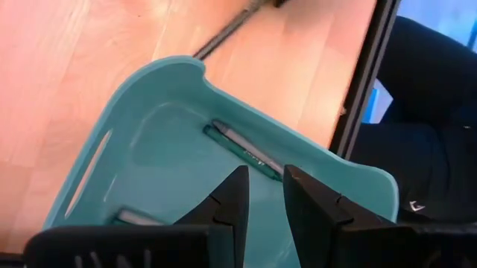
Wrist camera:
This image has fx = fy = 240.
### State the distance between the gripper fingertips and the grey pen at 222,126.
It's 100 mm.

